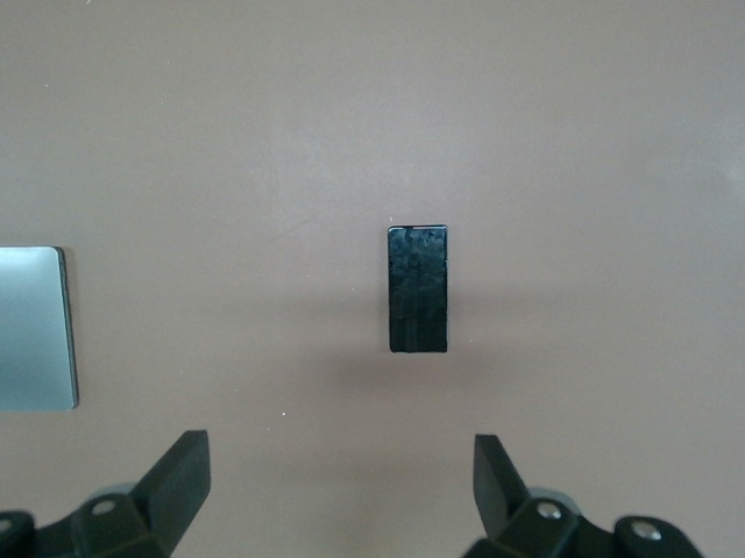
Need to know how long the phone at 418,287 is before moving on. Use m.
about 0.156 m
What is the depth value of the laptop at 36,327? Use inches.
about 22.0 in
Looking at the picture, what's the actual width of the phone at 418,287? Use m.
about 0.070 m
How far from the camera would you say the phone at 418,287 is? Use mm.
about 554 mm
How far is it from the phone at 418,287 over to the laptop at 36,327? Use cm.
about 48.1 cm
